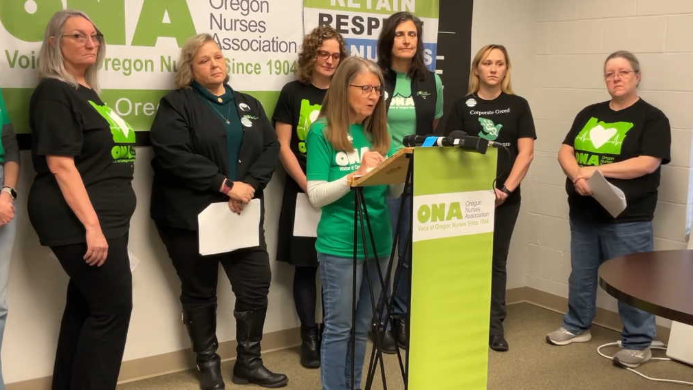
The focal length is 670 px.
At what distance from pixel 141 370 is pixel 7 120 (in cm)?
132

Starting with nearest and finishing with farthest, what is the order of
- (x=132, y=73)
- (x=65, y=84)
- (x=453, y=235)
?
(x=453, y=235), (x=65, y=84), (x=132, y=73)

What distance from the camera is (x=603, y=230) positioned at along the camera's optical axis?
139 inches

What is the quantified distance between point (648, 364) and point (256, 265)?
6.84 feet

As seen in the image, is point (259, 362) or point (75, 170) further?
point (259, 362)

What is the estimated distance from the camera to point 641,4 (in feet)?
12.3

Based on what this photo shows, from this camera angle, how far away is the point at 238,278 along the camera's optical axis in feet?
10.2

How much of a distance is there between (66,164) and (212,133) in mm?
664

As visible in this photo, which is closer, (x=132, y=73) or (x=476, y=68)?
(x=132, y=73)

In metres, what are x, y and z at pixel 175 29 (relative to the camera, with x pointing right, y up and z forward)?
(-0.79, 0.76, 3.09)

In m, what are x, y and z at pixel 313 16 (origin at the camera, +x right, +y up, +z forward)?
(-0.17, 0.93, 3.47)

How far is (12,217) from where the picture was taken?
2.53 m

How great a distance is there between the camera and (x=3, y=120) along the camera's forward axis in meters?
2.56

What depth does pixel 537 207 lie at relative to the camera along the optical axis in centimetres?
444

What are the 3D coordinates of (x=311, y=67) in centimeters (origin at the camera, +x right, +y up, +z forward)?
(-17, 63, 329)

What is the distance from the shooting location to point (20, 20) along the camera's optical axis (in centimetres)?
274

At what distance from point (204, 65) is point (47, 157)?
0.80m

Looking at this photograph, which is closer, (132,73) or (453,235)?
(453,235)

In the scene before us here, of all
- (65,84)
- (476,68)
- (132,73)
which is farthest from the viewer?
(476,68)

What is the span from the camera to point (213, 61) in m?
2.96

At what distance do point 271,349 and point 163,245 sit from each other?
0.84m

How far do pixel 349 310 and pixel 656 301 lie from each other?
1.07 meters

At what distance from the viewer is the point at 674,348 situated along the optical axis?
349cm
